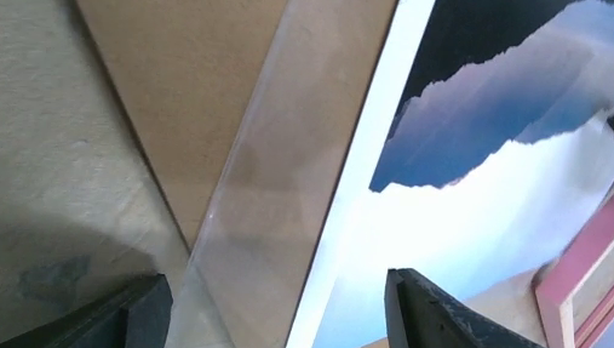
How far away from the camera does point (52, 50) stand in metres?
0.097

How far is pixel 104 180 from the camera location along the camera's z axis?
0.118 metres

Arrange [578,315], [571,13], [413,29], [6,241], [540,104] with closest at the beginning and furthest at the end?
[6,241] → [413,29] → [571,13] → [540,104] → [578,315]

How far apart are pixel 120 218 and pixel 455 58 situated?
117mm

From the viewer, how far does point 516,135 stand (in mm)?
234

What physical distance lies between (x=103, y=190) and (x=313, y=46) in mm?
63

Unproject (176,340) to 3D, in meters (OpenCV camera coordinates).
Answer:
(-0.042, 0.053, 0.162)

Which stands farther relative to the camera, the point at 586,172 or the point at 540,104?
the point at 586,172

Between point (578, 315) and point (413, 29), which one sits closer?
point (413, 29)

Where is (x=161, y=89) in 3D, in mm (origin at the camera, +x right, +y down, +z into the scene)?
(-32, -18, 114)

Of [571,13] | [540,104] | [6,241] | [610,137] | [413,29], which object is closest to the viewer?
[6,241]

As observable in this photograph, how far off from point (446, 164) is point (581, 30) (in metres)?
0.082

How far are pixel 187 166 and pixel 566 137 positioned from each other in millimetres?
219

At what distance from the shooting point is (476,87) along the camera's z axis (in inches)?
7.55

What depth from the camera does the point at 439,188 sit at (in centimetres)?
21.5

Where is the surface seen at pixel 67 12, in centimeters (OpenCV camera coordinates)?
(-4.4, -3.0, 9.6)

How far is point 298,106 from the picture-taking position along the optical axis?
0.467ft

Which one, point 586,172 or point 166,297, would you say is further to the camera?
point 586,172

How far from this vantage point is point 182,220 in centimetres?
13.7

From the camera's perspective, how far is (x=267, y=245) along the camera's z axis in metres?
0.165

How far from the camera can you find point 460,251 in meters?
0.265

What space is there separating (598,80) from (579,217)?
5.64 inches

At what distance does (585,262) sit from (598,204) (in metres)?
0.044
